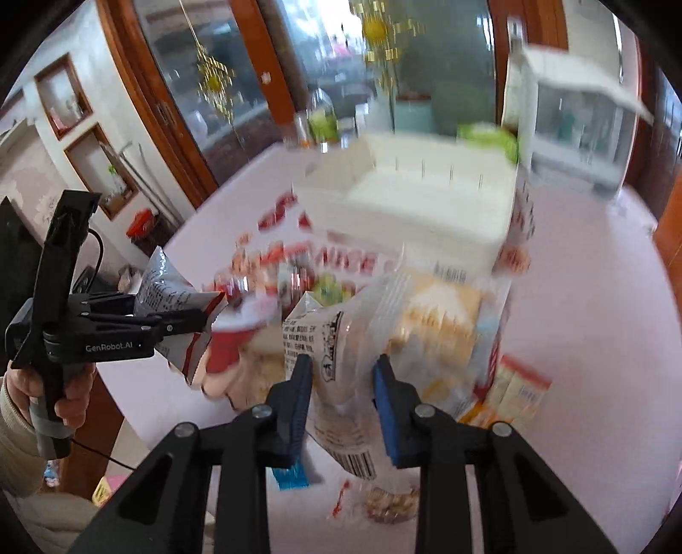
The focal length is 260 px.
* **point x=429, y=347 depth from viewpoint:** 0.25 m
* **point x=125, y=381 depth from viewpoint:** 0.34 m
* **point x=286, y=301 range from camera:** 0.33 m
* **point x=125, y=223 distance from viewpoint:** 1.17 m
